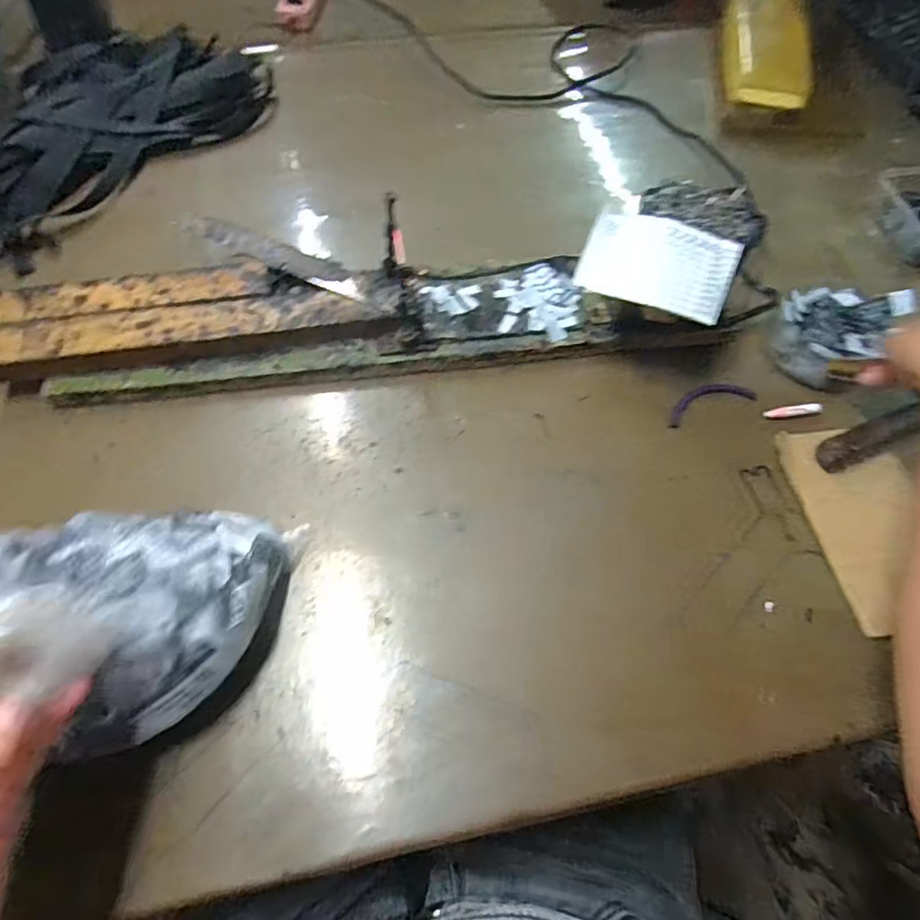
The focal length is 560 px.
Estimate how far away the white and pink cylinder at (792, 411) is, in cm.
46.3
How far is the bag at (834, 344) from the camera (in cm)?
48.2
